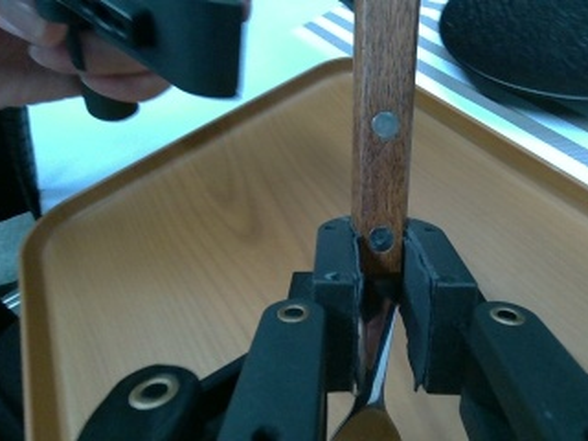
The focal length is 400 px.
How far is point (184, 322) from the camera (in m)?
0.202
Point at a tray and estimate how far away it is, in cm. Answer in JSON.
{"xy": [160, 260], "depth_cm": 23.2}
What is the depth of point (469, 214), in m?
0.207
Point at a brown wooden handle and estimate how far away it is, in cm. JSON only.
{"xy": [372, 179], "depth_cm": 8.0}
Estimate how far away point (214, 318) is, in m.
0.200
